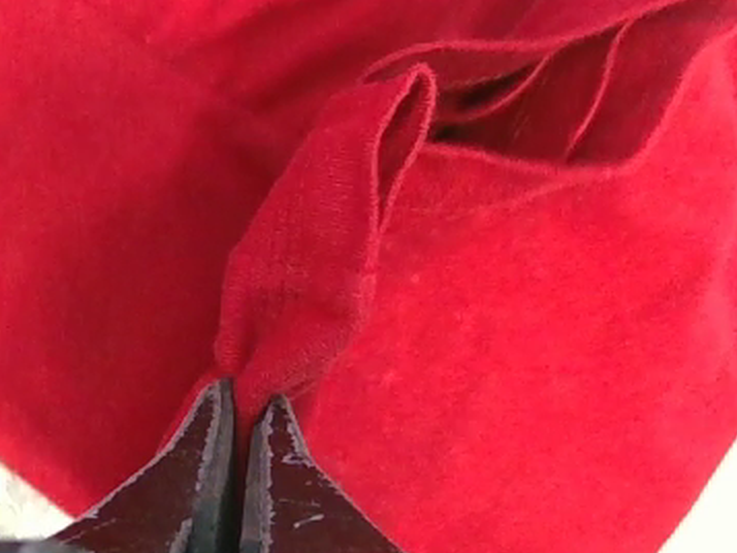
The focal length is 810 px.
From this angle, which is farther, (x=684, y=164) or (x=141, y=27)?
(x=684, y=164)

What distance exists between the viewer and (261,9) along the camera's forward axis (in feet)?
0.628

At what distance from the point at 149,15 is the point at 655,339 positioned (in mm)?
154

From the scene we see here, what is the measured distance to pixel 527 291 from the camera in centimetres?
20.7

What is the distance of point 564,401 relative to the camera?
8.63 inches

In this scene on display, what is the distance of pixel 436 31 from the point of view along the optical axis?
21.7 centimetres

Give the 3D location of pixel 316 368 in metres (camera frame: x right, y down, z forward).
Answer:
(-0.009, 0.016, 0.138)

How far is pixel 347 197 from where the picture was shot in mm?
133

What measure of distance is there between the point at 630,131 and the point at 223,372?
3.47 inches

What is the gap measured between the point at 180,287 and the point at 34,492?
0.202 feet

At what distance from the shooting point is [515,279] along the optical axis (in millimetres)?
204

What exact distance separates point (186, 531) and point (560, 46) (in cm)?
11.8

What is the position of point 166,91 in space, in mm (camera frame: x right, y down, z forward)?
(-47, -43, 184)

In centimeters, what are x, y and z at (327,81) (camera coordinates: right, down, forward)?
(-1.0, -4.8, 20.1)

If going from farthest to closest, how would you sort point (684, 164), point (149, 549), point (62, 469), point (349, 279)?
point (684, 164) → point (62, 469) → point (349, 279) → point (149, 549)

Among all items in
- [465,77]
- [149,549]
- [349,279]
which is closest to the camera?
[149,549]

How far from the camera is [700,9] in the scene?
15.6cm

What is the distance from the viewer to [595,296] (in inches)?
8.48

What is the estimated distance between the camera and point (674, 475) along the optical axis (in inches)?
9.39

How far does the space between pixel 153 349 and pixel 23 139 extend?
5.5 centimetres

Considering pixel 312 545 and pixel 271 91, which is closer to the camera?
pixel 312 545

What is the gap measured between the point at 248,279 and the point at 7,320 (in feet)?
0.219
